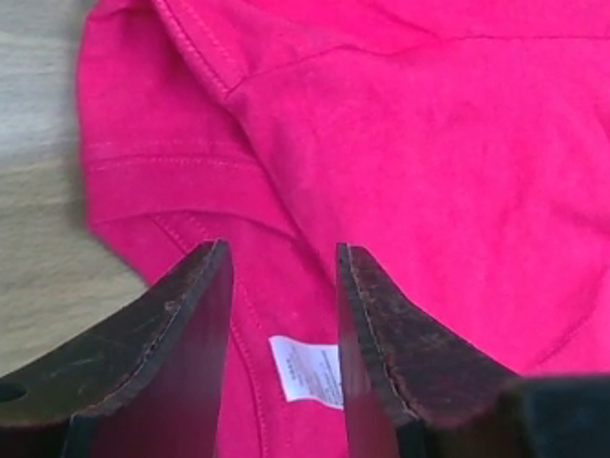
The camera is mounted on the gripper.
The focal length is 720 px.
is point x=422, y=384 closer than 0.05 metres to the camera
Return a boolean. -> False
is point x=262, y=174 closer than 0.1 metres to the camera
Return a boolean. -> False
is point x=404, y=59 closer than 0.56 metres to the camera
Return a boolean. -> True
